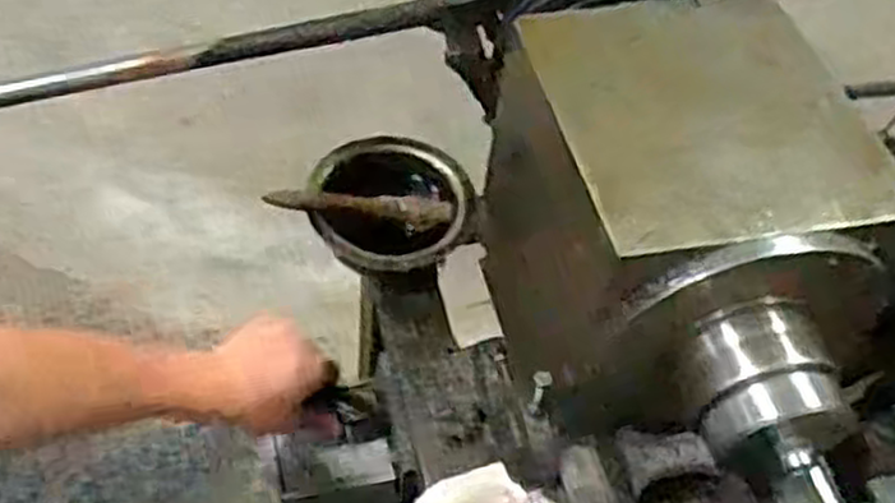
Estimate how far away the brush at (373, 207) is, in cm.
76.1
